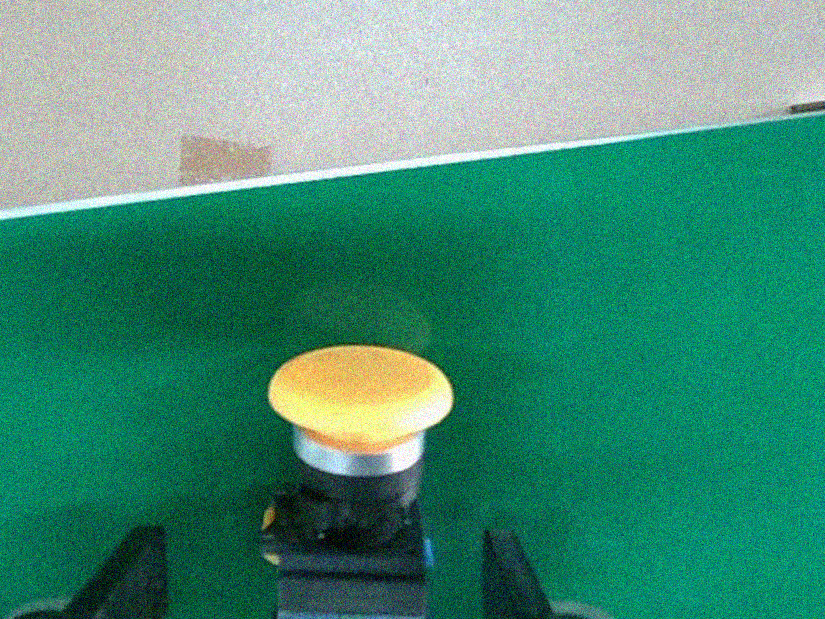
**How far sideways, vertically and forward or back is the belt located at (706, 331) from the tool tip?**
right: 9.1 cm, up: 5.7 cm and back: 0.2 cm

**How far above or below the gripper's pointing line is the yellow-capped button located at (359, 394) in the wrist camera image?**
up: 4.8 cm

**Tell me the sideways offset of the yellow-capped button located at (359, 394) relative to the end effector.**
right: 0.8 cm

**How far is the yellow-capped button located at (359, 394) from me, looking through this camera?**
approximately 13.3 cm

